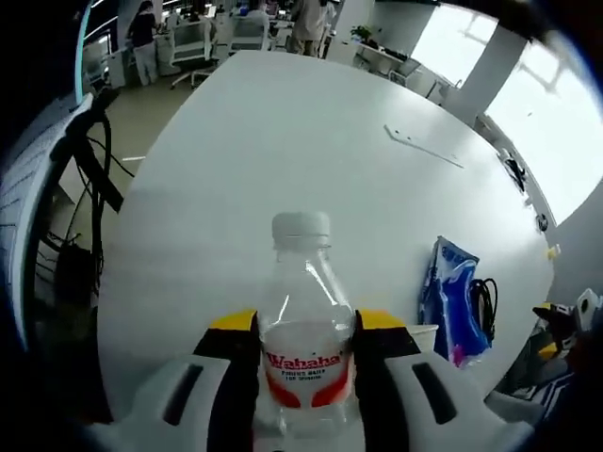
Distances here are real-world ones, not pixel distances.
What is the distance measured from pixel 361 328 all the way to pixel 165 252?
0.192 m

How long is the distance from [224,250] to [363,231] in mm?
159

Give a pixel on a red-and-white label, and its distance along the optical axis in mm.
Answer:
(305, 373), 76 mm

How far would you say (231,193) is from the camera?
21.8 cm

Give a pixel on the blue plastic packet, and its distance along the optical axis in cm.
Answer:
(446, 297), 18.4 cm

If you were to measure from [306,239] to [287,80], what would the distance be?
51.2 cm

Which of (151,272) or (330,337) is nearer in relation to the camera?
(330,337)

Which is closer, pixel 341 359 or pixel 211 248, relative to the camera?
pixel 341 359

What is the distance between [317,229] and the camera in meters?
0.089

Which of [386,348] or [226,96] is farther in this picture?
[226,96]

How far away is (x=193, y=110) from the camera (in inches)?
11.29

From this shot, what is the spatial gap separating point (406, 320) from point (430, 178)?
0.938ft

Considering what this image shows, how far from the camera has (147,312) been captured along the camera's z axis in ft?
0.435

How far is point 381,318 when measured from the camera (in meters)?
0.093

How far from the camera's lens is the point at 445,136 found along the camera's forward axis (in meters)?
0.525

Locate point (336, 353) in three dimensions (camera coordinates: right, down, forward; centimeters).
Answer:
(1.4, 6.2, 8.1)

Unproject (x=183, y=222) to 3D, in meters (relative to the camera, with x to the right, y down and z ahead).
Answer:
(-0.135, -0.002, 0.186)

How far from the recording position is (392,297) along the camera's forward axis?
200 millimetres

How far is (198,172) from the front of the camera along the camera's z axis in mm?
222
